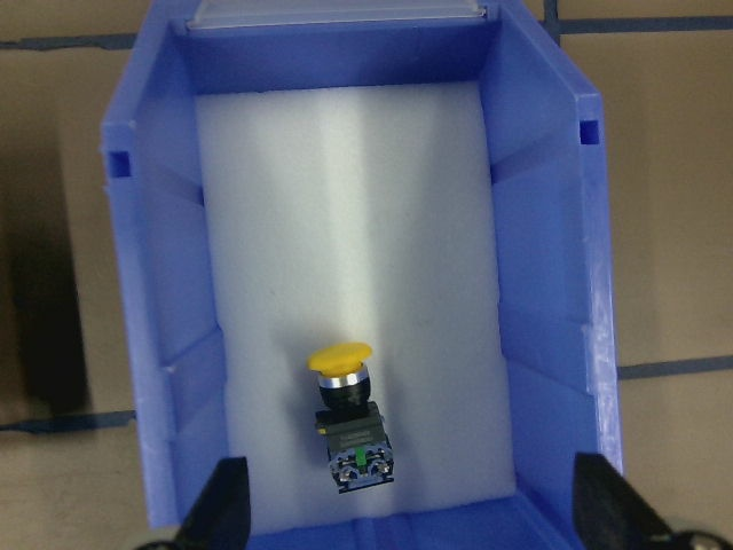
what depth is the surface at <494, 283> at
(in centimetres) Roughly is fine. approx. 33 cm
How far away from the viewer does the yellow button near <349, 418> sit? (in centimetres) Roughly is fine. approx. 30 cm
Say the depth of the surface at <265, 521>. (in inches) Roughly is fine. approx. 13 in
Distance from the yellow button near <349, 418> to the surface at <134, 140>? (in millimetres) approx. 183 mm
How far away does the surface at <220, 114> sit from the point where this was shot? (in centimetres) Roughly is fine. approx. 32 cm
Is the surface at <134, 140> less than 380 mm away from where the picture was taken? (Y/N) Y
